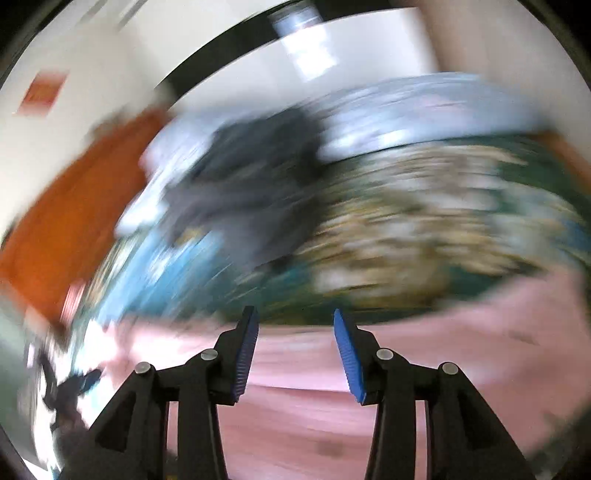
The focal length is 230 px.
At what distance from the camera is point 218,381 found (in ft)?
0.220

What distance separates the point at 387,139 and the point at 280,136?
0.243m

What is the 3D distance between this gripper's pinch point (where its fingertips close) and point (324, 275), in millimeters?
178

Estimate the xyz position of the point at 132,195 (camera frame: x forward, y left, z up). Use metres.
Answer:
(1.178, 1.064, 0.377)

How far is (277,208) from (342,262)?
0.420 feet

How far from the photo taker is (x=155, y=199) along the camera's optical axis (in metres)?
0.850

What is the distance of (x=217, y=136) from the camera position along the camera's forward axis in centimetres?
53.8

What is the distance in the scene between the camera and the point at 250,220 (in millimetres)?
319

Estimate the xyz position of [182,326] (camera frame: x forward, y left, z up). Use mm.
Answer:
(361, 203, -134)

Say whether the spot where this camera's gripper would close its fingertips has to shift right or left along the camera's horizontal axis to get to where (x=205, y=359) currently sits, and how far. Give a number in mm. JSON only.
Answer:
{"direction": "left", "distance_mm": 34}

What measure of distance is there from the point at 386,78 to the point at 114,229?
2037mm

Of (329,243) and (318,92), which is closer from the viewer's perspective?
(329,243)

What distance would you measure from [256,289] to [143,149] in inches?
62.10

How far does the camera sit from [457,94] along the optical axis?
0.379 m

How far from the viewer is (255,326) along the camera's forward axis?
0.358 ft

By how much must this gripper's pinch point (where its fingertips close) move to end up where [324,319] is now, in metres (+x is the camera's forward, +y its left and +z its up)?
(0.129, -0.035, -0.042)

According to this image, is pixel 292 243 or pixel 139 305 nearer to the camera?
pixel 292 243

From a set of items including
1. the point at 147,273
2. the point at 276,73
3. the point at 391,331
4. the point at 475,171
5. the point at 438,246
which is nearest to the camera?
the point at 391,331

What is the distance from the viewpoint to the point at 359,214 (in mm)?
357

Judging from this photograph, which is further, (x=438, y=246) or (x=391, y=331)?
(x=438, y=246)

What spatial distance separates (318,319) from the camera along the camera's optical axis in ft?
0.859

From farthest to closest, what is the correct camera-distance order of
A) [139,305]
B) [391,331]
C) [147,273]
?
[147,273] > [139,305] > [391,331]

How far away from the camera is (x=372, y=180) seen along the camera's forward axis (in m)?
0.404

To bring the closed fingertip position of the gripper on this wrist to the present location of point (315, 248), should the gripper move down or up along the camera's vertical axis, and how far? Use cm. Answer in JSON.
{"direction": "up", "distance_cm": 4.3}

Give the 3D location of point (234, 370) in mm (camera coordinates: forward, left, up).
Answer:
(73, 22, -43)

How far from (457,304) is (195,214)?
374mm

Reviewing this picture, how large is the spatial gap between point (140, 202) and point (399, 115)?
120.3cm
